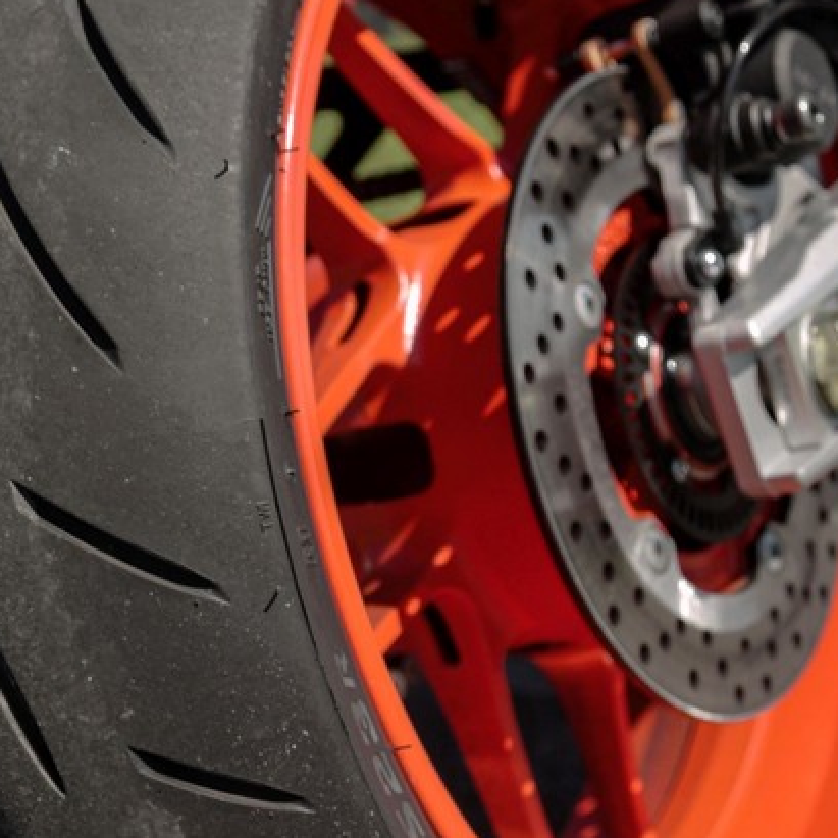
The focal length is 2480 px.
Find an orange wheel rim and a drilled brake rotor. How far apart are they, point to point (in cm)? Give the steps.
Orange wheel rim: at (463, 525), depth: about 99.8 cm
Drilled brake rotor: at (588, 480), depth: about 93.9 cm
Gap in the image plane: about 4.2 cm
Depth gap = 99.8 - 93.9 = 5.9 cm
Distance = sqrt(gap in the image plane^2 + depth gap^2) = sqrt(4.2^2 + 5.9^2) = 7.2 cm
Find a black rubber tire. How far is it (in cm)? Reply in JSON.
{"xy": [160, 494], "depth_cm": 76.8}
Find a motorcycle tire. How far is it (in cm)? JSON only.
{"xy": [323, 500], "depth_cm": 79.9}
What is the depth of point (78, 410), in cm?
76.8
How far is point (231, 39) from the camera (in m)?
0.81
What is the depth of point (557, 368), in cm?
93.6
